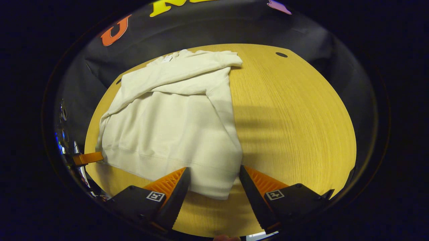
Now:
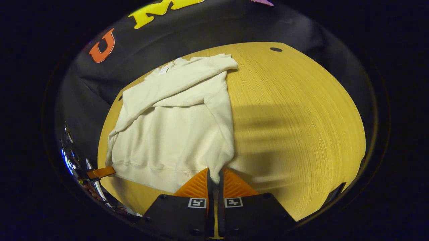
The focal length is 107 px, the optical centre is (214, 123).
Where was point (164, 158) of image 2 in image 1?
[155, 144]
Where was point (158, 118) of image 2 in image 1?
[154, 103]
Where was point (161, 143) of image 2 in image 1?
[154, 128]
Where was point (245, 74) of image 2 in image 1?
[248, 72]
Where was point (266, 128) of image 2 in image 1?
[263, 125]
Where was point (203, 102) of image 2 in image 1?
[204, 93]
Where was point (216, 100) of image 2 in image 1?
[217, 93]
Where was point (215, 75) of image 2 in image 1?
[219, 69]
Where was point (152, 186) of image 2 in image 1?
[138, 174]
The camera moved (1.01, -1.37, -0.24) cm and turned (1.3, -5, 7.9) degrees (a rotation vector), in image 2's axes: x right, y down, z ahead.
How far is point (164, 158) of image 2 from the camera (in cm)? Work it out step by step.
In image 1: (155, 144)
Lens distortion: too large to triangulate
Estimated depth ≈ 17.2 cm
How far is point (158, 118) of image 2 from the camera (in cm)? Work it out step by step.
In image 1: (154, 103)
Lens distortion: too large to triangulate
Estimated depth ≈ 20.9 cm
